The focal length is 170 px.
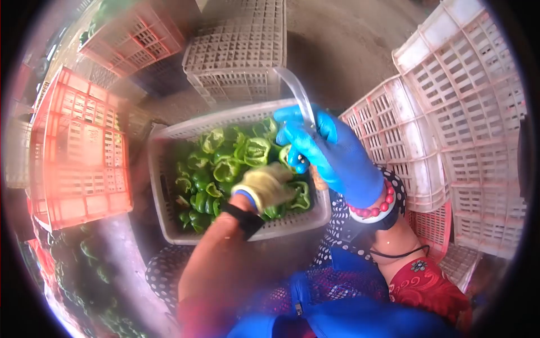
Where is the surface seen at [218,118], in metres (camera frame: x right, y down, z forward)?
(-0.138, -0.110, 0.456)

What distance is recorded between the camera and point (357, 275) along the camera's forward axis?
216 mm

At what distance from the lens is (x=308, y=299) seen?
184 millimetres

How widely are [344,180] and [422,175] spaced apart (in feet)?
0.767

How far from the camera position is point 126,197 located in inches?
13.75

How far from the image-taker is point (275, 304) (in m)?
0.200

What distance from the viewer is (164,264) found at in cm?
29.0

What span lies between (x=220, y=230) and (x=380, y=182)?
27.0cm

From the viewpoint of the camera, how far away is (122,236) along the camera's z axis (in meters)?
0.352

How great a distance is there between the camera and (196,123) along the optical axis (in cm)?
45.8

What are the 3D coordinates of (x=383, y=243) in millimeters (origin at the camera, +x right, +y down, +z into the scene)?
(185, 137, 208)

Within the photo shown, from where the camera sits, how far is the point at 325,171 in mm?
168

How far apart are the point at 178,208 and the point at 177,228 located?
67 mm

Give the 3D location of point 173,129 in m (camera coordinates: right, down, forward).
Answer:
(-0.284, -0.087, 0.458)

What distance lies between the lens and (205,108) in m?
0.741

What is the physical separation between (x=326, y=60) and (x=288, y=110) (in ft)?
2.538
